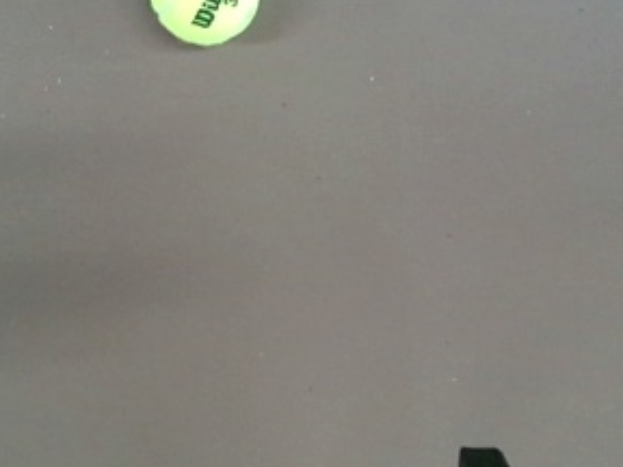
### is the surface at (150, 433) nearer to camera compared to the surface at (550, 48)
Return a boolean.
false

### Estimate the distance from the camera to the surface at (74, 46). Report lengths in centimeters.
roughly 55.0 centimetres

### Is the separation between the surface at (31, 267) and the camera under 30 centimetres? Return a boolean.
false

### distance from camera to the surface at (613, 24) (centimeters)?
roughly 56.0 centimetres

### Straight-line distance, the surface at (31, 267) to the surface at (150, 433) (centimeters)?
roughly 15.8 centimetres

